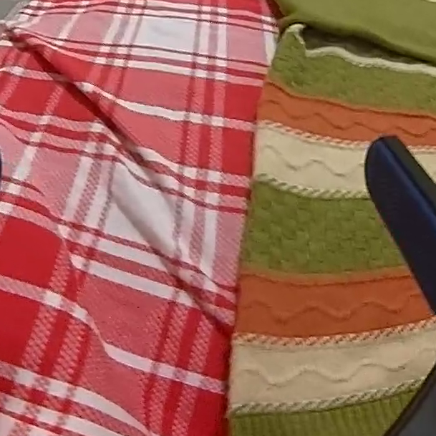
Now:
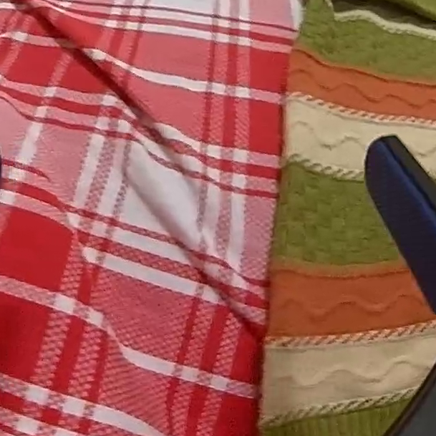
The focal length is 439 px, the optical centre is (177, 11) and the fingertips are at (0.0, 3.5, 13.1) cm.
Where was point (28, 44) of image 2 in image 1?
[24, 78]
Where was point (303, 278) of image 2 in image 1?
[269, 283]
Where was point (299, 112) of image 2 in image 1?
[268, 138]
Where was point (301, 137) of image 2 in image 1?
[268, 159]
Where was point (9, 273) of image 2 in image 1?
[4, 272]
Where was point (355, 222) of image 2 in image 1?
[319, 236]
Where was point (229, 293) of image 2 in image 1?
[201, 296]
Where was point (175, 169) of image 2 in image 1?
[154, 187]
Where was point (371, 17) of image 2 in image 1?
[341, 53]
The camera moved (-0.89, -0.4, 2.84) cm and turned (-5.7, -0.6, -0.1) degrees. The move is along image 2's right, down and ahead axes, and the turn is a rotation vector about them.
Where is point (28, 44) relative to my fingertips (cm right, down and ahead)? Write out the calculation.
In image 1: (24, 78)
Lens distortion: too large to triangulate
Estimated depth ≈ 26.2 cm
Right of the camera ≈ -9.3 cm
Down from the camera ≈ 2.1 cm
Offset = (right, down, depth) - fingertips = (-9.3, 2.1, 26.2) - (0.0, 3.5, 13.1) = (-9.3, -1.4, 13.1) cm
Is that point where the fingertips would close? no
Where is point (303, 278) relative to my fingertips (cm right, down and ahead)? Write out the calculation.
In image 1: (269, 283)
Lens distortion: noticeable, but triangulation still works here
With the camera's turn undone = (269, 283) rotated by (5.7, 0.6, 0.1) degrees = (268, 227)
Disparity in y = 227 - 278 = -51 px
Pixels from centre = 227 - 11 = 216 px
Depth = (focal length × move down - pixels from centre × move ahead) / disparity = (439 × (-0.4) - 216 × 2.84) / (-51) = (-175.6 - 613.44) / (-51) = -789.04 / (-51) = 15.5 cm
Right of the camera ≈ 5.3 cm
Down from the camera ≈ 11.3 cm
Offset = (right, down, depth) - fingertips = (5.3, 11.3, 15.5) - (0.0, 3.5, 13.1) = (5.3, 7.8, 2.4) cm
Is that point where the fingertips would close? no
